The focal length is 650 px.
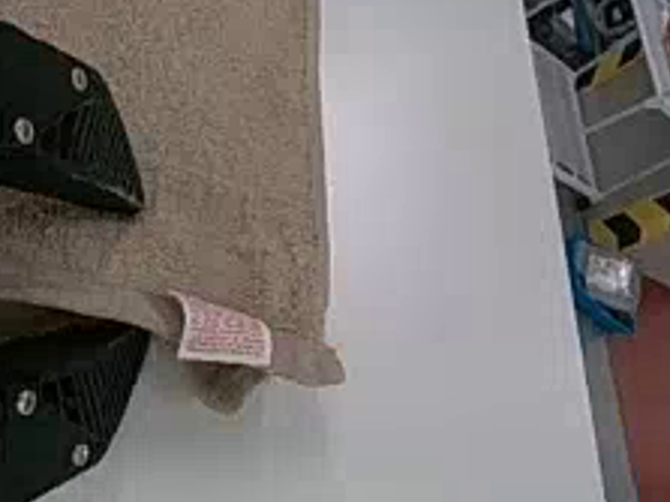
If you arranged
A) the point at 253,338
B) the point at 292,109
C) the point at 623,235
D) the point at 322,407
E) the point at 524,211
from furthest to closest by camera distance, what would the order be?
the point at 623,235 → the point at 524,211 → the point at 292,109 → the point at 322,407 → the point at 253,338

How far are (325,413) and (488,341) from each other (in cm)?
11.0

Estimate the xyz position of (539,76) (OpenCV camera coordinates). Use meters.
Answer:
(0.710, -0.604, 2.232)

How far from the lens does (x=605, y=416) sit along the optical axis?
1.96m

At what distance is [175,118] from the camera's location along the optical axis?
245 mm

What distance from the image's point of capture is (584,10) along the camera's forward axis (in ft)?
8.20

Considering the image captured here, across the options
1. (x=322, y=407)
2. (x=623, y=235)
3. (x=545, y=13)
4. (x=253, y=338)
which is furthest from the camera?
(x=545, y=13)

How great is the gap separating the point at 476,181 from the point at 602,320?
1.83m

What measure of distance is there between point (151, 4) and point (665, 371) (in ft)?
8.24

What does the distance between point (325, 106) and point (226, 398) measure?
0.490ft

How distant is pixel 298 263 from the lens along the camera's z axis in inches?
10.03

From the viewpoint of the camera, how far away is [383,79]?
1.110 ft

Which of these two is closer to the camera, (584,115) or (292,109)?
(292,109)

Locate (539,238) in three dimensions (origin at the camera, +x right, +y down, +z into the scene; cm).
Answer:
(12.1, -0.7, 38.0)

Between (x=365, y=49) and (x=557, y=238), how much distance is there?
0.536 feet

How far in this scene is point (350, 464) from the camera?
239mm

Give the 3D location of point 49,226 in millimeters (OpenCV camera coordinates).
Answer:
(-85, -7, 200)

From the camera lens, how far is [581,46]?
2483 millimetres

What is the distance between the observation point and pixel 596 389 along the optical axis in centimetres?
197.0

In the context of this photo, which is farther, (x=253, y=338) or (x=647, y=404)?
(x=647, y=404)

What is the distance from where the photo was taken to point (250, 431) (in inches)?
8.59

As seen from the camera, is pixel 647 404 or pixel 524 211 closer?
pixel 524 211

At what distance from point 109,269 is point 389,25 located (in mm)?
224
